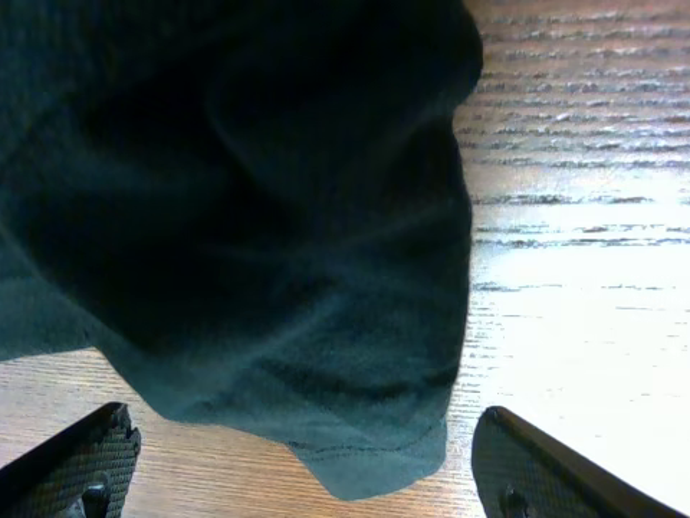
1. How far from the camera would you say the spot at <276, 468> is?
146 mm.
2. What is the distance between the camera and the spot at <224, 478>?
151 mm.
3. Which is the more distant of the spot at <683, 325> and the spot at <674, 105>?
The spot at <683, 325>.
4. Which sits closer to the camera, the spot at <608, 171> or the spot at <492, 341>, in this frame?
The spot at <608, 171>.
5. Depth estimate for the spot at <304, 312>, please.
83 mm.
